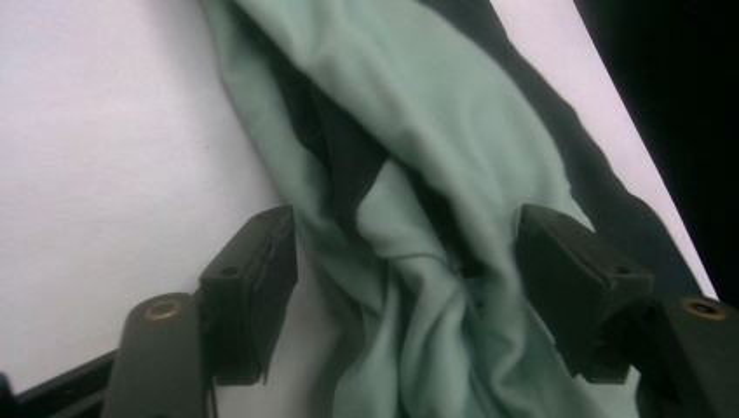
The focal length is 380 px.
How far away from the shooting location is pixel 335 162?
10.0 centimetres

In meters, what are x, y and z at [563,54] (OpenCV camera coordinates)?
(0.169, -0.135, 0.327)

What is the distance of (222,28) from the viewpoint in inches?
3.95

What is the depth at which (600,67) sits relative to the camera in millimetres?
380

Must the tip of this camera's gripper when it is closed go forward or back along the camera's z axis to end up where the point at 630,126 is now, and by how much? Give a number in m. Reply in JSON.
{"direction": "forward", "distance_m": 0.262}

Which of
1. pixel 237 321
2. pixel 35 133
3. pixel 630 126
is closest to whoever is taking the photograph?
pixel 237 321

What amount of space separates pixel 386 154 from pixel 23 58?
0.293ft

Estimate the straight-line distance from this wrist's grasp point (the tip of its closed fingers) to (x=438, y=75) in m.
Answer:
0.052

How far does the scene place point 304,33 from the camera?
0.097 meters

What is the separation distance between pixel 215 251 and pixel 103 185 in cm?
3.1

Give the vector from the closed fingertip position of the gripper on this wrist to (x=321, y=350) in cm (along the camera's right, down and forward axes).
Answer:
(-2.4, 3.6, 0.2)

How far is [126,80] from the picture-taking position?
101 millimetres

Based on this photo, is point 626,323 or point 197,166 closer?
point 626,323

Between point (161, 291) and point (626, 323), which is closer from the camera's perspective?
point (626, 323)

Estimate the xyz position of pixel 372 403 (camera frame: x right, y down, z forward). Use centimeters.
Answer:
(0.1, 4.4, 8.6)

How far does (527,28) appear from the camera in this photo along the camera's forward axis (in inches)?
11.59

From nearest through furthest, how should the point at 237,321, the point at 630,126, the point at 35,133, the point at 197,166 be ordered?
the point at 237,321
the point at 35,133
the point at 197,166
the point at 630,126

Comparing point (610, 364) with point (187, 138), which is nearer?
point (610, 364)

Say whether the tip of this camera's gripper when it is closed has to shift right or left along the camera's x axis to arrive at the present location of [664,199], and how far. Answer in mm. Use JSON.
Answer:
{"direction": "right", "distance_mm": 281}

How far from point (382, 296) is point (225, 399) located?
0.155 ft

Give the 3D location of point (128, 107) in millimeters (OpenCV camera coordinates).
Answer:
(-64, -27, 100)

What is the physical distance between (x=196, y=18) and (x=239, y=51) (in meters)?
0.019

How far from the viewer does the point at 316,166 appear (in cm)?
10.4

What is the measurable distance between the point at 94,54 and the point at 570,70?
343mm

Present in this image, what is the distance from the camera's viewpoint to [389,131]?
99 mm

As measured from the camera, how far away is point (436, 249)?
0.312 ft

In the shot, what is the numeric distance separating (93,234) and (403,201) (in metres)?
0.074
